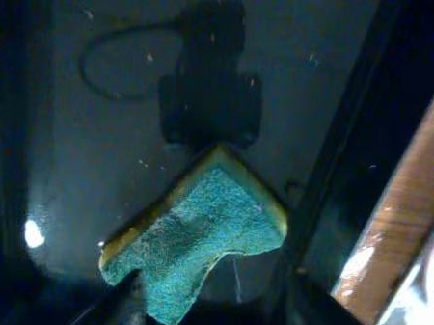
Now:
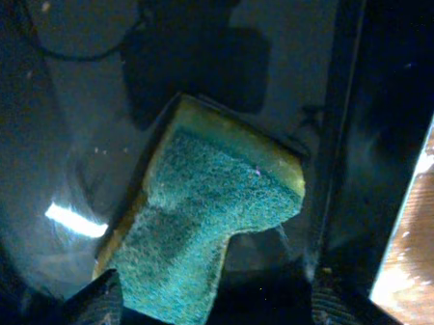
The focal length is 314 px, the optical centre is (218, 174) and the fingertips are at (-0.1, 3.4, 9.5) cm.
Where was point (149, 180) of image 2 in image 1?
[176, 195]
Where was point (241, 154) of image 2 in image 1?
[252, 193]
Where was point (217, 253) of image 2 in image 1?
[206, 266]
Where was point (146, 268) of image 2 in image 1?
[151, 262]
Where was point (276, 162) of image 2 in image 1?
[271, 206]
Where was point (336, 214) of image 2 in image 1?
[304, 255]
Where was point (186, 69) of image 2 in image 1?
[221, 122]
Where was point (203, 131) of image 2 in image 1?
[232, 170]
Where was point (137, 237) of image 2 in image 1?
[151, 236]
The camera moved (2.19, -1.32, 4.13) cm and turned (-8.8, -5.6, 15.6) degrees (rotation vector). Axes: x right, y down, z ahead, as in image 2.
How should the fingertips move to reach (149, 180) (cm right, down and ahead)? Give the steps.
Same point in image 1: (176, 195)
Lens distortion: small
Without the rotation = (176, 195) rotated by (8.8, 5.6, -15.6) degrees = (207, 154)
Shift in x = 207 - 149 = 58 px
Pixels from centre = 207 - 218 = -11 px
Depth = (focal length · move right - pixels from centre · move ahead) / shift = (314 · 2.19 - (-11) · 4.13) / 58 = (687.66 - (-45.43)) / 58 = 733.09 / 58 = 12.6 cm
Right of the camera = (x - centre x) · depth / focal length = (149 - 218) · 12.6 / 314 = -2.8 cm
Down from the camera = (y - centre y) · depth / focal length = (180 - 174) · 12.6 / 314 = 0.2 cm
Offset = (right, down, depth) - fingertips = (-2.8, 0.2, 12.6) - (-0.1, 3.4, 9.5) = (-2.7, -3.2, 3.1) cm
Between the fingers? no
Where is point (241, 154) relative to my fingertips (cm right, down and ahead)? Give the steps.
Same point in image 1: (252, 193)
Lens distortion: small
Without the rotation = (252, 193) rotated by (8.8, 5.6, -15.6) degrees = (281, 131)
Shift in x = 281 - 241 = 40 px
Pixels from centre = 281 - 218 = 63 px
Depth = (focal length · move right - pixels from centre · move ahead) / shift = (314 · 2.19 - 63 · 4.13) / 40 = (687.66 - 260.19) / 40 = 427.47 / 40 = 10.7 cm
Right of the camera = (x - centre x) · depth / focal length = (241 - 218) · 10.7 / 314 = 0.8 cm
Down from the camera = (y - centre y) · depth / focal length = (154 - 174) · 10.7 / 314 = -0.7 cm
Offset = (right, down, depth) - fingertips = (0.8, -0.7, 10.7) - (-0.1, 3.4, 9.5) = (0.9, -4.1, 1.2) cm
Between the fingers? no
